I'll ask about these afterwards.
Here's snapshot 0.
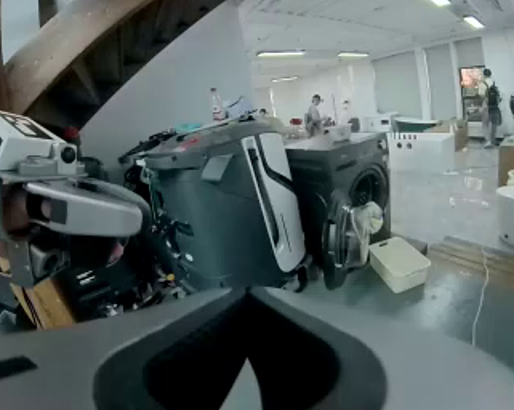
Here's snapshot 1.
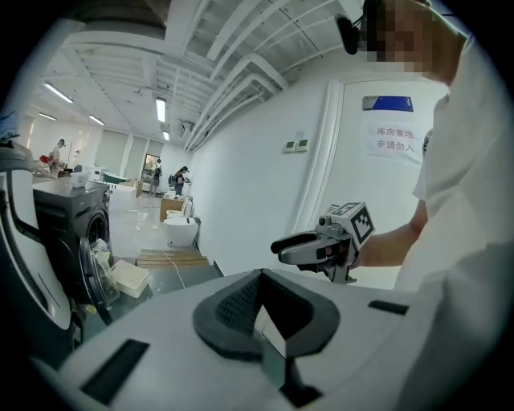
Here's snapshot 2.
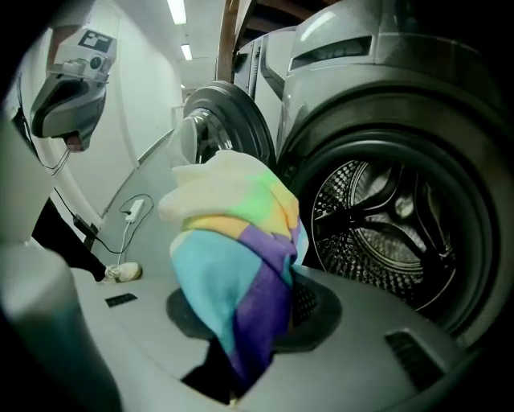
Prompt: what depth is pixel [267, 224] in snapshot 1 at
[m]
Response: around 0.89 metres

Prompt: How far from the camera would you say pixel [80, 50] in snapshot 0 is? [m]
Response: around 0.66 metres

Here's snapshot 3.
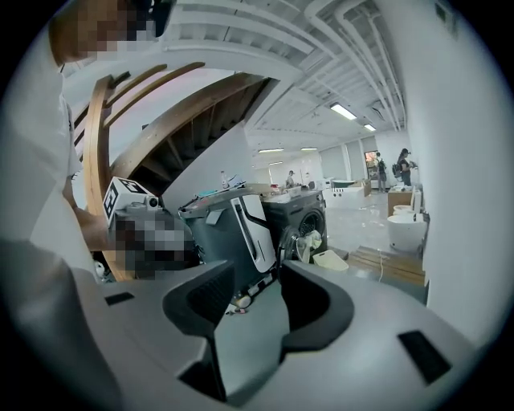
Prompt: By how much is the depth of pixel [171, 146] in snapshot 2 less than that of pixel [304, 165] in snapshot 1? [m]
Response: 0.38 metres

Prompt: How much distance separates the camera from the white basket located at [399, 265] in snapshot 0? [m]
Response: around 1.33 metres

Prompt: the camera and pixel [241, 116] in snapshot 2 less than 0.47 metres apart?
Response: yes

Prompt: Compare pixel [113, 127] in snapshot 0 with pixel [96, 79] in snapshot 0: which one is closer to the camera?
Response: pixel [96, 79] in snapshot 0

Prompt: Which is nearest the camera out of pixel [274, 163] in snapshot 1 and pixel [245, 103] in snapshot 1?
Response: pixel [274, 163] in snapshot 1

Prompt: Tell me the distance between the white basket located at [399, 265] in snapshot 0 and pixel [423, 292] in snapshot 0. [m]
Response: around 0.22 metres

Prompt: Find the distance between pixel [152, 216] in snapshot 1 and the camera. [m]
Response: around 2.73 metres

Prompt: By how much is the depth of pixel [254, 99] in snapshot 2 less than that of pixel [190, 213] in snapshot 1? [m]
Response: 2.32 metres

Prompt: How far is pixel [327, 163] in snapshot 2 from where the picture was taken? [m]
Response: around 0.17 metres

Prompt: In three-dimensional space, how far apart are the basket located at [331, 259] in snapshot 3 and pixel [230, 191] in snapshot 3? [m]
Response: around 1.27 metres

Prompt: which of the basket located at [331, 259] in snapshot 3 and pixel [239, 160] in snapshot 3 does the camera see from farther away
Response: pixel [239, 160] in snapshot 3

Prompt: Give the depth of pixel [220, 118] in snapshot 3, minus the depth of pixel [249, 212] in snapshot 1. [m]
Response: 0.32 metres

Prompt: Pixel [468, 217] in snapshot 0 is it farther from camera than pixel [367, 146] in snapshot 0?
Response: yes

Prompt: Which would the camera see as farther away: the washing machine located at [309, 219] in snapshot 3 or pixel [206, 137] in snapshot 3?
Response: pixel [206, 137] in snapshot 3

